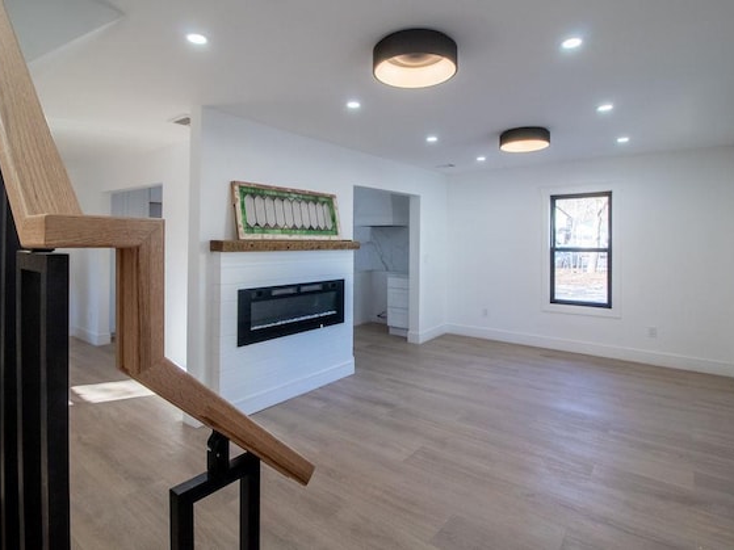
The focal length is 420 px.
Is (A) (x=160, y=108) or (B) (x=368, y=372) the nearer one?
(A) (x=160, y=108)

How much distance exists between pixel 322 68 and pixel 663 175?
171 inches

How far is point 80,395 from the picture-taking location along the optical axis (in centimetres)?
402

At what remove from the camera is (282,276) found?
12.9ft

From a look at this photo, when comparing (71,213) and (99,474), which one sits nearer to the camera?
(71,213)

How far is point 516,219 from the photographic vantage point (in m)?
5.94

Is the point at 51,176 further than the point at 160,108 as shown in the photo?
No

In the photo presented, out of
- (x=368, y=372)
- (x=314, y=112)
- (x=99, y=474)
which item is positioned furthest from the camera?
(x=368, y=372)

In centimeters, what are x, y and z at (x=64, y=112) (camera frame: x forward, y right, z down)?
(368, -258, -139)

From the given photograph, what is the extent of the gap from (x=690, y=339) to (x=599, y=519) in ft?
11.7

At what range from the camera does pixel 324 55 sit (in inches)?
98.2

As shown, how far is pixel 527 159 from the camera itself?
5.38m

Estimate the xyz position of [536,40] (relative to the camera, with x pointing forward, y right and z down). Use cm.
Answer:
(226, 93, -128)

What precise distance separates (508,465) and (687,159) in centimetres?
421

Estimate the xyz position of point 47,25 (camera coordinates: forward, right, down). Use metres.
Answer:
(2.06, -1.52, -1.19)

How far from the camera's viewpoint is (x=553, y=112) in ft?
11.3

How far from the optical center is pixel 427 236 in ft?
20.4

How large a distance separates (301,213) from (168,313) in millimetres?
1956

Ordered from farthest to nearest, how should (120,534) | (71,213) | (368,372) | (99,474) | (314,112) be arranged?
(368,372)
(314,112)
(99,474)
(120,534)
(71,213)

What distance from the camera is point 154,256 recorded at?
1.75 feet

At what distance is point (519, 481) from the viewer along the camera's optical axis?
2566 mm

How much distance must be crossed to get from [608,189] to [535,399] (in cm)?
298

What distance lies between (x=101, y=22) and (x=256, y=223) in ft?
5.92
